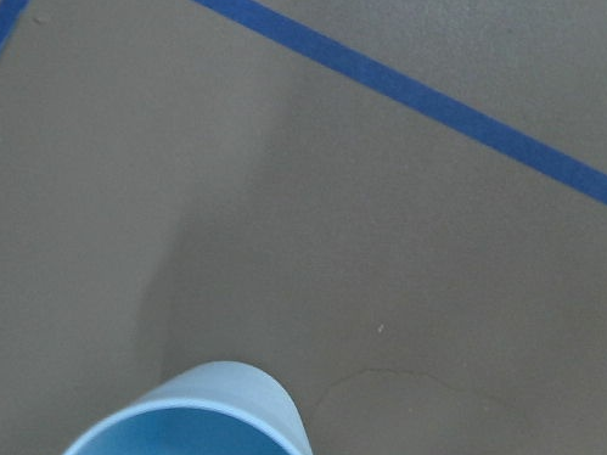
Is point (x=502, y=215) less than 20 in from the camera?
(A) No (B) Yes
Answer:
B
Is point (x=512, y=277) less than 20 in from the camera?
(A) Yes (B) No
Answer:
A
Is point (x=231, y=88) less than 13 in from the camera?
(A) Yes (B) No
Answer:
A
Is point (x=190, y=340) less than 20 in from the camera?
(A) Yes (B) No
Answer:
A
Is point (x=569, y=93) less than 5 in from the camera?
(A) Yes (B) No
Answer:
B
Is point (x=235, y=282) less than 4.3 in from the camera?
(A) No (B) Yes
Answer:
A
